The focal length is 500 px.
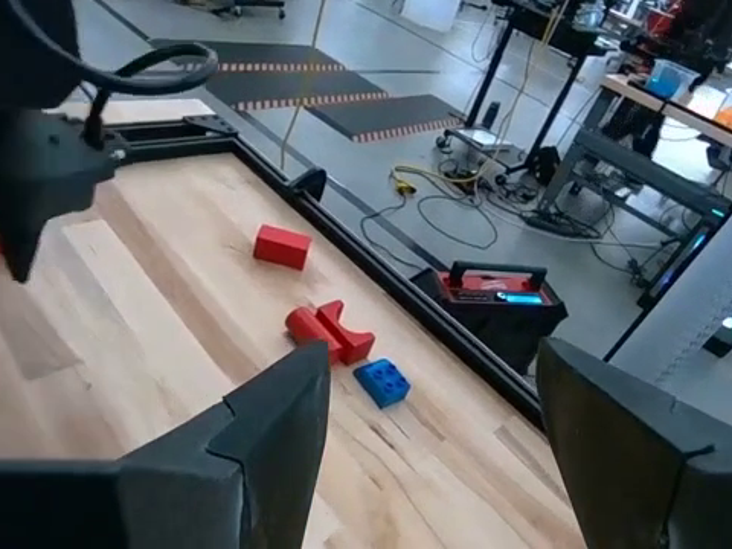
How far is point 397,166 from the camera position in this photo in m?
3.064

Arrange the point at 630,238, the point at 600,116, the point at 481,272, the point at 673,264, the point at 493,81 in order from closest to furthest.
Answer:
the point at 481,272
the point at 673,264
the point at 600,116
the point at 630,238
the point at 493,81

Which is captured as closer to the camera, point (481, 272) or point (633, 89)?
point (481, 272)

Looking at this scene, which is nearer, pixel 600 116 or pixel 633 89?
pixel 633 89

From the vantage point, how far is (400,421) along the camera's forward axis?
1.501ft

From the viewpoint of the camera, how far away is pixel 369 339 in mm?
488

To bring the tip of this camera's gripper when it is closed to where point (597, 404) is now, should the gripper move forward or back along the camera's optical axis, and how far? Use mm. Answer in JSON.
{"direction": "back", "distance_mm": 31}

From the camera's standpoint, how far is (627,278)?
2.791 m

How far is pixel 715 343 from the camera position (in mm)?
2491

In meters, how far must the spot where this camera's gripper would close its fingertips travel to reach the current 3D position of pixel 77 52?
0.211

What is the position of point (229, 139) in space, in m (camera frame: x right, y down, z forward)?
(-0.207, -0.206, 0.759)

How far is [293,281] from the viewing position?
571 mm

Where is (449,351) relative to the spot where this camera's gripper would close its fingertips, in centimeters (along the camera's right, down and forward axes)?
(7.9, 6.7, 44.2)

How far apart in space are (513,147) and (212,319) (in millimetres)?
3290

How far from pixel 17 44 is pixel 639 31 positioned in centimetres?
389.1

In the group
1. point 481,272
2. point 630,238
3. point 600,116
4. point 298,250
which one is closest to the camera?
point 298,250

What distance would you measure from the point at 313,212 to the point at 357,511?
1.315ft

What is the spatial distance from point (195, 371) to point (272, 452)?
39.8 cm

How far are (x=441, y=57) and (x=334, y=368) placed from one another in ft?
17.376

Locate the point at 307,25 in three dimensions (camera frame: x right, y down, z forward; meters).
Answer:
(-0.602, -2.573, 5.104)

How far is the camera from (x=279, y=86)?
354.9 cm

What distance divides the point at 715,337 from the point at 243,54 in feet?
12.249

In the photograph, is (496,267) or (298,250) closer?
(298,250)

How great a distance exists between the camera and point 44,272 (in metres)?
0.480

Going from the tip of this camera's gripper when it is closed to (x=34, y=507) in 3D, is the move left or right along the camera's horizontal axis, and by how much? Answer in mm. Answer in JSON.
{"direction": "left", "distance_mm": 38}

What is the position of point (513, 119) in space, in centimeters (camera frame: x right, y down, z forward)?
(110.6, -116.1, 366.3)

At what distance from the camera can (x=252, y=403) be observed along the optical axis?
7.4 cm
